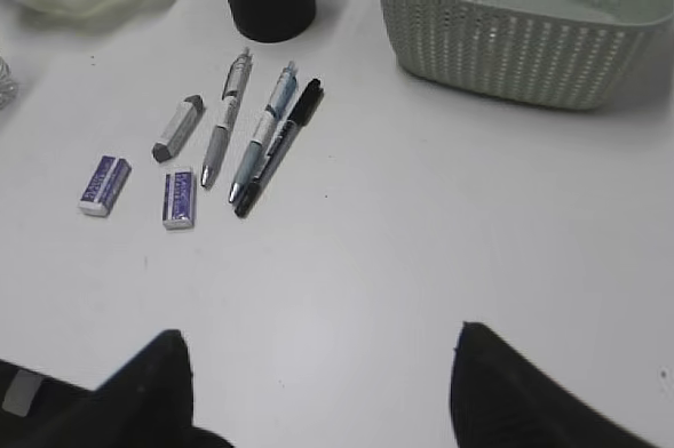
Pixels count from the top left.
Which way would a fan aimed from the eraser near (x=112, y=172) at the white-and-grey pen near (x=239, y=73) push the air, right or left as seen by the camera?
right
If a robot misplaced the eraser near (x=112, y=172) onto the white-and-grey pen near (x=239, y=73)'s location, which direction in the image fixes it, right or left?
left
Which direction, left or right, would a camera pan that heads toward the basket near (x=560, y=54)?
right
